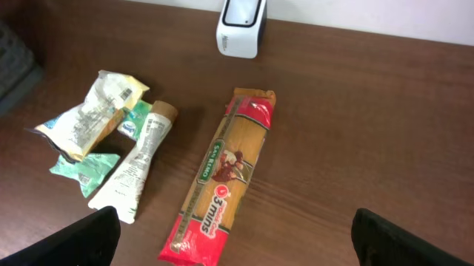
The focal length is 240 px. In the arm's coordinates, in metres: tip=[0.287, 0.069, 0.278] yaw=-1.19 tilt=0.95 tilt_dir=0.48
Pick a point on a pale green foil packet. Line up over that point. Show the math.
Pale green foil packet: at (87, 171)
Where the gripper would land: (263, 254)
Offset right in the picture ≈ -0.288 m
Offset up in the picture ≈ 0.125 m
Picture right, in the arm's axes = (cos(yaw), sin(yaw)) = (cos(-1.19), sin(-1.19)) = (0.372, -0.928)
Picture up, in the arm's axes = (-sin(yaw), cos(yaw)) = (0.928, 0.372)
Move = offset right × picture right + offset up × picture up = -0.288 × (0.372, -0.928) + 0.125 × (0.928, 0.372) = (0.009, 0.314) m
Goal = tip + move = (0.287, 0.069) + (0.009, 0.314) = (0.296, 0.383) m
Length of the move = √(0.009² + 0.314²) = 0.314 m
Already lined up (within 0.02 m)? 0.314 ≥ 0.02, so no
